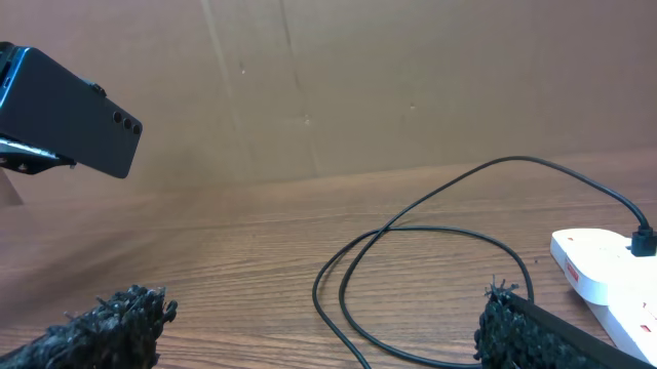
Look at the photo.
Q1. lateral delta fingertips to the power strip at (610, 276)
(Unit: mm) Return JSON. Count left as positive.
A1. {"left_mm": -221}

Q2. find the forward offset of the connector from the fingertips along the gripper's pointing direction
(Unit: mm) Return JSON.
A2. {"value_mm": 140}

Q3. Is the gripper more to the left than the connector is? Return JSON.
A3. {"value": true}

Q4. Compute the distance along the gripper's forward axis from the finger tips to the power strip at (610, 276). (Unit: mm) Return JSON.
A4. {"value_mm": 133}

